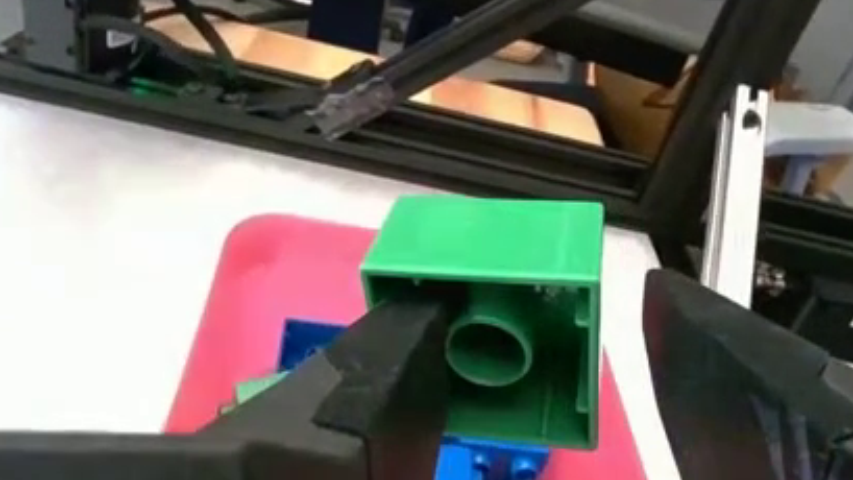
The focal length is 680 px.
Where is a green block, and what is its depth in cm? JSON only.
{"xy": [499, 255], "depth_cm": 9.3}
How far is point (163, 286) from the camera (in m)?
0.284
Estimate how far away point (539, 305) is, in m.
0.103
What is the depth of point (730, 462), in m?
0.074
